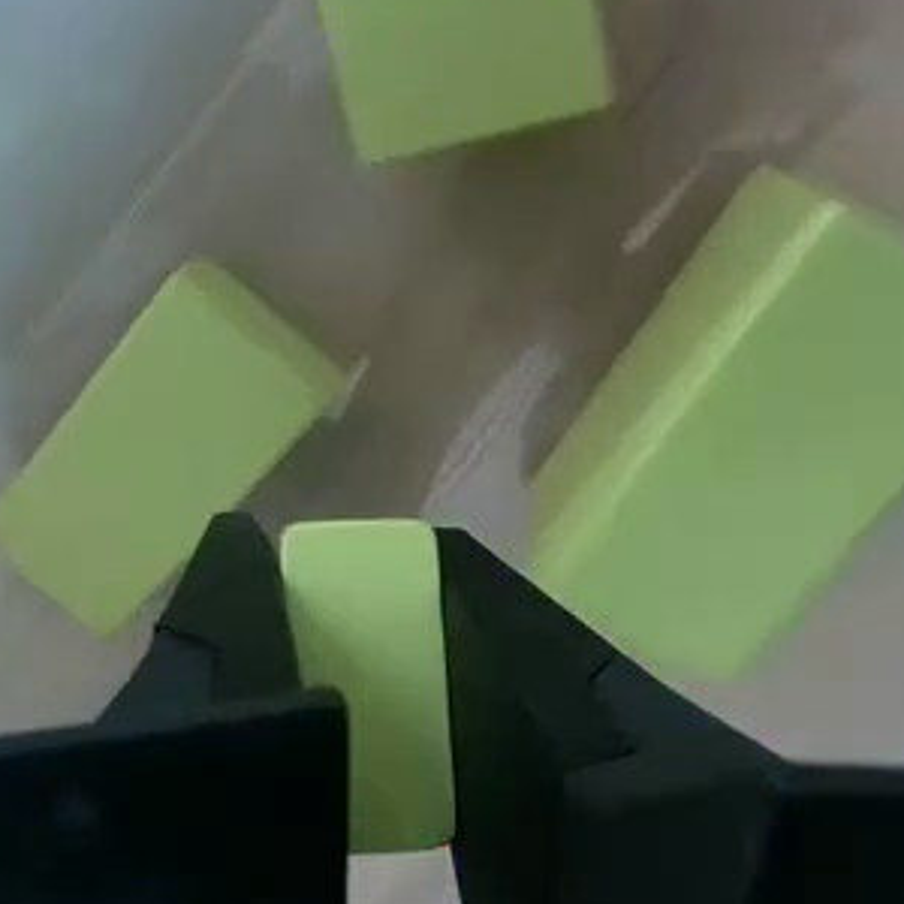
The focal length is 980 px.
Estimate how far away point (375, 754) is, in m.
0.088
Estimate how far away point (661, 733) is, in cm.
6.4
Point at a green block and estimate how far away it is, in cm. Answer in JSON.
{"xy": [369, 673], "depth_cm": 8.9}
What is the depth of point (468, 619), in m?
0.083
